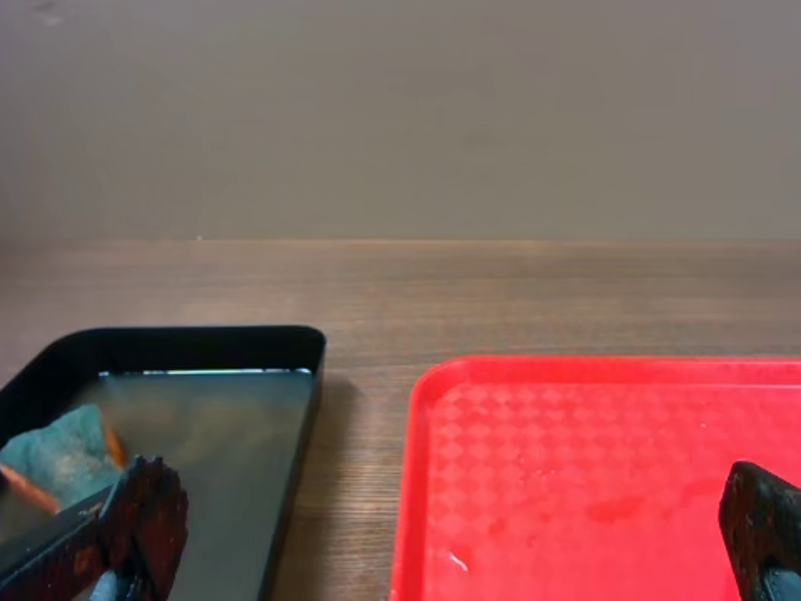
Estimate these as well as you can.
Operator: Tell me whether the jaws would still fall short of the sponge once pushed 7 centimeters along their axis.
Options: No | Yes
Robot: Yes
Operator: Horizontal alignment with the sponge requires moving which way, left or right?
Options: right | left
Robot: left
